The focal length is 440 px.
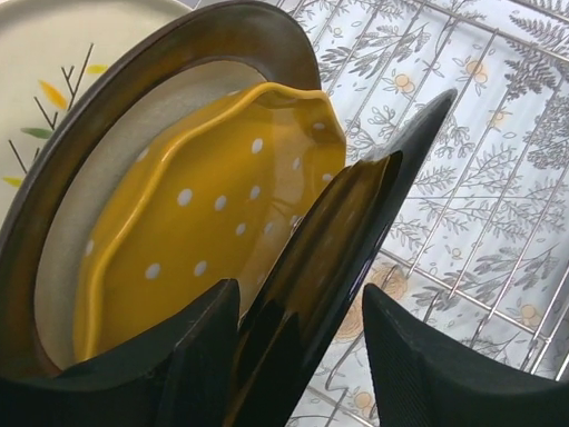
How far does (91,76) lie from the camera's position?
0.218m

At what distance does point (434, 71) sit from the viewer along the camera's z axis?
349 mm

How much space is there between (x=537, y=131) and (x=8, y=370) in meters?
0.361

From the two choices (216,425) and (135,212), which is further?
(135,212)

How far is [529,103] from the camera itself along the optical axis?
33.5 centimetres

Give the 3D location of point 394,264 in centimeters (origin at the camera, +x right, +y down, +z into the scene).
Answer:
(8.4, 3.9, 32.7)

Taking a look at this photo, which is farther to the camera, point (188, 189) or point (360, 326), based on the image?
point (360, 326)

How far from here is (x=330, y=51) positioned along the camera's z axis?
36.2cm

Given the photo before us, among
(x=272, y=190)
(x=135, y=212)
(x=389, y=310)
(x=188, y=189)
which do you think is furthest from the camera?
(x=272, y=190)

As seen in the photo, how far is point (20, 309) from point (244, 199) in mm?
118

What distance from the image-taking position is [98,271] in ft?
0.501

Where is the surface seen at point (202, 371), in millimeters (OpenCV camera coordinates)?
(-18, 36, 97)

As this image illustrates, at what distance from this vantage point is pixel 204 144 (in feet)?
0.601

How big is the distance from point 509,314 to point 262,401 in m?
0.259

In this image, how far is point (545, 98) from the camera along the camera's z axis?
0.335 metres

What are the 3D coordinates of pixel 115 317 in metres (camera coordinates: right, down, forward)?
(-0.069, 0.042, 0.178)

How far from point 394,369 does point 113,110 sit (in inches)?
4.49

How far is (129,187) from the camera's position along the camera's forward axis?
0.162m

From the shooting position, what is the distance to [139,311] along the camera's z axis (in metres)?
0.194

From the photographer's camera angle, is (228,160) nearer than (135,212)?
No

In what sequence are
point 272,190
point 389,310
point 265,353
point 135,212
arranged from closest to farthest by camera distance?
point 389,310, point 265,353, point 135,212, point 272,190

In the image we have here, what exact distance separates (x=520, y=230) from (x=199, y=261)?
0.795ft

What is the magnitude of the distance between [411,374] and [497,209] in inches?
11.13
